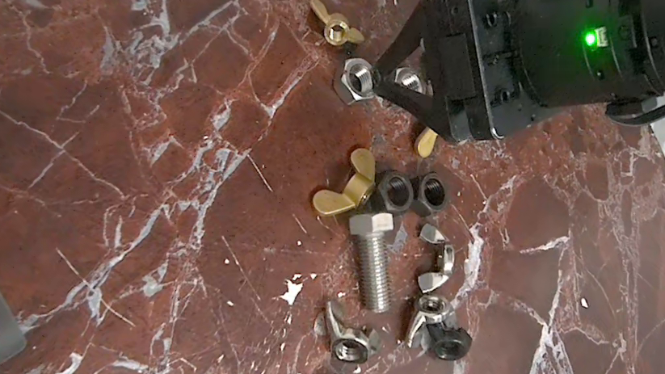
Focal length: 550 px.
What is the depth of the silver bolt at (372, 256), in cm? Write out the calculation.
Real size ≈ 5.1 cm
Edge pixels: (372, 212), (372, 310)
Size in the image = 310 - 212 = 98 px
Depth = focal length · real size / size in the image = 550 · 5.1 / 98 = 28.6 cm
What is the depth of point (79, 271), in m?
0.230
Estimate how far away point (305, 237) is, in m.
0.293
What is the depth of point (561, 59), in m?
0.230
